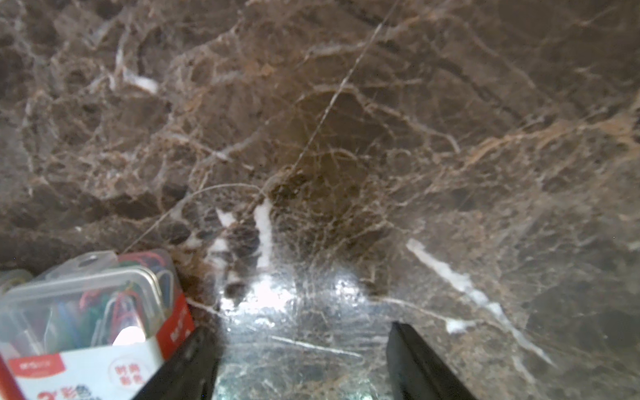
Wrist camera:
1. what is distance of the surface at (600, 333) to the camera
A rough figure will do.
123mm
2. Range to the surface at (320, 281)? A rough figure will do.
108mm
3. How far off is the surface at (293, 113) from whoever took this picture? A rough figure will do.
88mm
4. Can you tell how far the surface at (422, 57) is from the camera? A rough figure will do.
85mm
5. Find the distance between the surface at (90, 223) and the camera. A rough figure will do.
96mm
